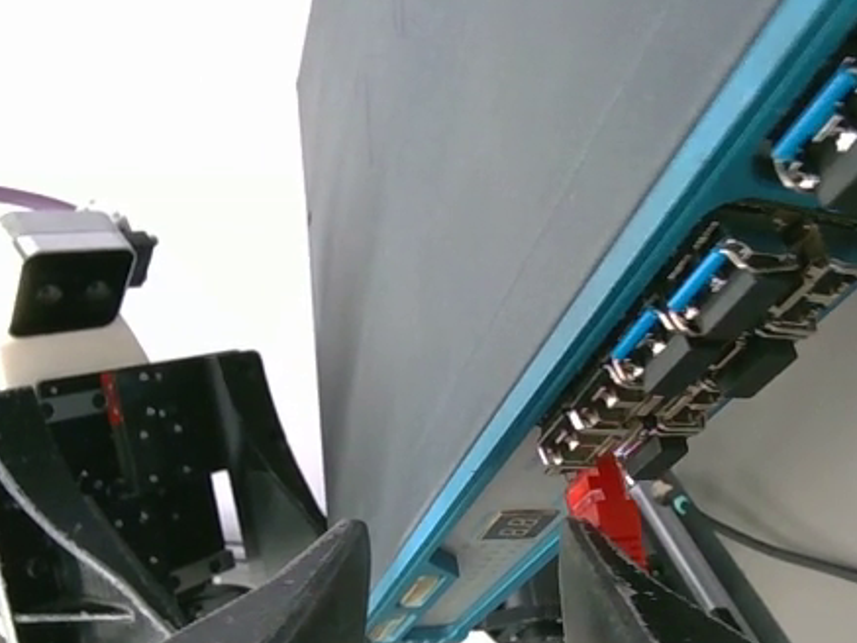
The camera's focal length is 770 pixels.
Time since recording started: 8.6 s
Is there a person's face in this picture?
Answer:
No, there isn't.
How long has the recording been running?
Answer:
The recording has been running for 8.6 seconds.
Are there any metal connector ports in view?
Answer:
Yes, there are.
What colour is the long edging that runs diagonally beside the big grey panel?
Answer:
The long edging is blue.
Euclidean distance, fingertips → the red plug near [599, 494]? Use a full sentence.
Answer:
The separation between the fingertips and the red plug near [599, 494] measures 0.027 metres.
